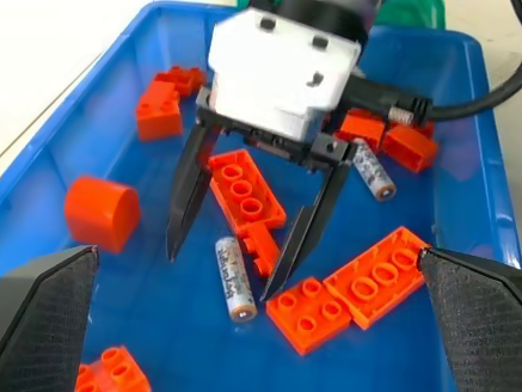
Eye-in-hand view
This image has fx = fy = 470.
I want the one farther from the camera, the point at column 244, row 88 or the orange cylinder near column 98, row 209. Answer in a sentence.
The orange cylinder near column 98, row 209 is further away.
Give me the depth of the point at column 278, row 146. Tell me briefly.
Approximately 8.0 inches.
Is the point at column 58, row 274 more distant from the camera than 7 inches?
No
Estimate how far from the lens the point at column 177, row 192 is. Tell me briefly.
Roughly 9.1 inches.
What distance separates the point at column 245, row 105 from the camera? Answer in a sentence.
The depth is 7.3 inches.
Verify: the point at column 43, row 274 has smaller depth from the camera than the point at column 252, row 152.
Yes
